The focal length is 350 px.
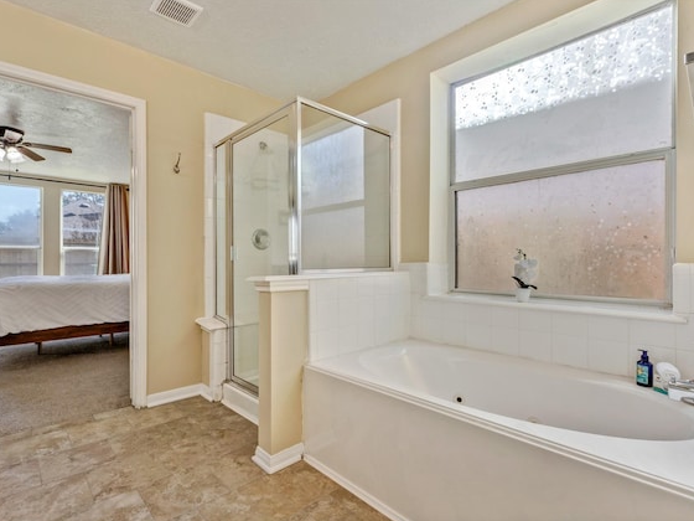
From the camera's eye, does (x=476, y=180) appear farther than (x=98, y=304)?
No

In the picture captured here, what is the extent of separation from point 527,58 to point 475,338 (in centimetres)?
174

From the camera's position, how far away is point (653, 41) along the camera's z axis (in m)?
1.81

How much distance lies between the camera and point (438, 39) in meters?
2.36

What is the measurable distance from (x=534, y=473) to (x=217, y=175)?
2661 mm

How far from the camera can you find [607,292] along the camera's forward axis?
1.92 meters

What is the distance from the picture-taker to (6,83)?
2649mm

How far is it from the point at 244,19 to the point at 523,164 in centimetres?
191

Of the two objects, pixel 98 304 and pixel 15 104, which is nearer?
pixel 15 104

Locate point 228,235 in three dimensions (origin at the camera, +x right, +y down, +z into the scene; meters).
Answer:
(-0.92, -0.20, 2.68)

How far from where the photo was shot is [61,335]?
3518 mm

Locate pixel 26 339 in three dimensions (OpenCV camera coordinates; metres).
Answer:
(-3.15, 0.77, 3.30)

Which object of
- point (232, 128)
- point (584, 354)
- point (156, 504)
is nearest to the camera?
point (156, 504)

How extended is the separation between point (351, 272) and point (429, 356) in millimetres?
707

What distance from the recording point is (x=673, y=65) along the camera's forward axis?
1742 millimetres

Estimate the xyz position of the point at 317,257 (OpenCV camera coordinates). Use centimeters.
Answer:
(-19, -2, 225)

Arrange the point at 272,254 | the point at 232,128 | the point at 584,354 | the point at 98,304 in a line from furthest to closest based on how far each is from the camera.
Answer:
the point at 98,304 → the point at 232,128 → the point at 272,254 → the point at 584,354

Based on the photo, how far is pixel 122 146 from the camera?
424 centimetres

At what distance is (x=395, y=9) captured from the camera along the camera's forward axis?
2069mm

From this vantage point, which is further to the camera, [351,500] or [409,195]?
[409,195]

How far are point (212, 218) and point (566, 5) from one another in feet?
8.41

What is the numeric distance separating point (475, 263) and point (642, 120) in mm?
1106

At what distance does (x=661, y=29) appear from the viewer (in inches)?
70.7
